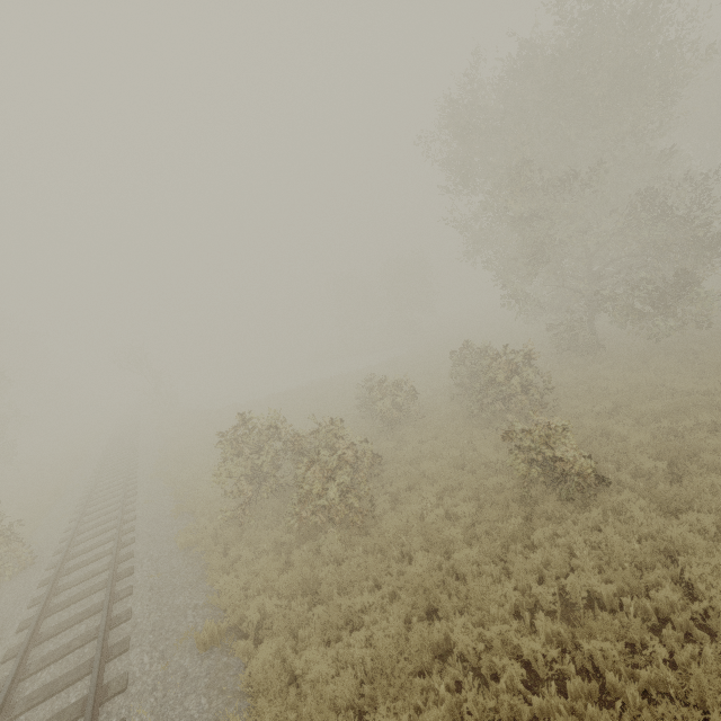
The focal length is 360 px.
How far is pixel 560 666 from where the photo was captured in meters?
5.24

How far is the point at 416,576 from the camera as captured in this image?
7.55 metres

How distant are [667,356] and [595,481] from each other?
12.9 metres

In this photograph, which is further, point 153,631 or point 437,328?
point 437,328

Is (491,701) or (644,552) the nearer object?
(491,701)

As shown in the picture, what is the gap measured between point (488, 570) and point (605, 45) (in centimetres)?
2183

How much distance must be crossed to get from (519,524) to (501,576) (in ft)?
4.11

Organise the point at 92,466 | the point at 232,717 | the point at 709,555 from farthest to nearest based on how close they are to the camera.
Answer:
the point at 92,466, the point at 709,555, the point at 232,717

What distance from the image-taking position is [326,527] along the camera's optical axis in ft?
32.9

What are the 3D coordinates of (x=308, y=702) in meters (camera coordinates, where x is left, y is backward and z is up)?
(0.82, -5.61, -5.32)

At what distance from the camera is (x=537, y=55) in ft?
54.1

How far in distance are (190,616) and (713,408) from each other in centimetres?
1568

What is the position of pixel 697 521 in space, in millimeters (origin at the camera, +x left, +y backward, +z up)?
(-6873, -7344, -3270)

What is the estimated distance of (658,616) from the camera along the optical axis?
5906mm

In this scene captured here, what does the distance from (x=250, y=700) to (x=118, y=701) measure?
2.32 meters

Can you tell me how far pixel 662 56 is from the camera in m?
15.0

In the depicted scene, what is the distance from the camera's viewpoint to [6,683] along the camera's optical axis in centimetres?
693

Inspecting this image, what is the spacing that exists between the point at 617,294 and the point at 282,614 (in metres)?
19.1

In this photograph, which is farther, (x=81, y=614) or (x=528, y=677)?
(x=81, y=614)

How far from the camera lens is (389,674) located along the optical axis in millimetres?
5680

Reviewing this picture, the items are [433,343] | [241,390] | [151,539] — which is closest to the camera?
[151,539]
